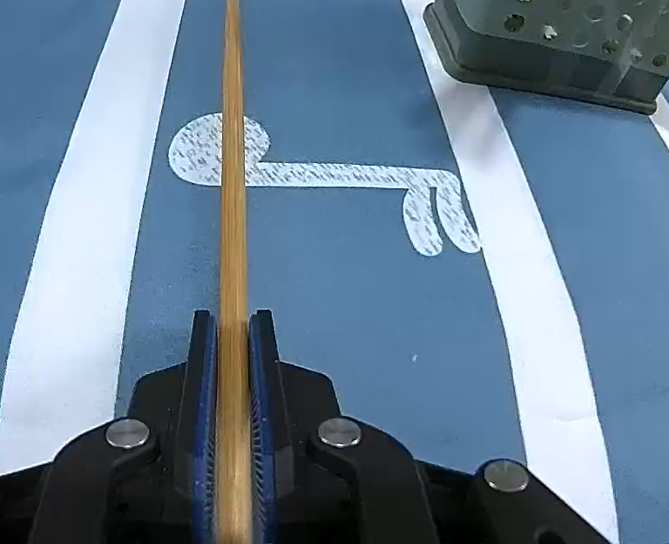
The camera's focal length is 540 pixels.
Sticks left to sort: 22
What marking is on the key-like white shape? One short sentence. It is covered in small grey flecks that look like tiny writing.
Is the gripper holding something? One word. Yes
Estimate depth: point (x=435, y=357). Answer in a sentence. From the lens, point (x=435, y=357) is about 5.6 inches away.
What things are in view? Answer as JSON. ["black gripper", "thin wooden stick", "blue surface with white stripes", "dark green-grey box with holes"]
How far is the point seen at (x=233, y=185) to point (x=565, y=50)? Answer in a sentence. As the crow flies, the point seen at (x=233, y=185) to point (x=565, y=50) is 6.2 inches.
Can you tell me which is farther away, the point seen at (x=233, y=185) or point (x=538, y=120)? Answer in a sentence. Between the point seen at (x=233, y=185) and point (x=538, y=120), the object deeper in the scene is point (x=538, y=120).
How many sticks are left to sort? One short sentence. There are 22 sticks left to sort.
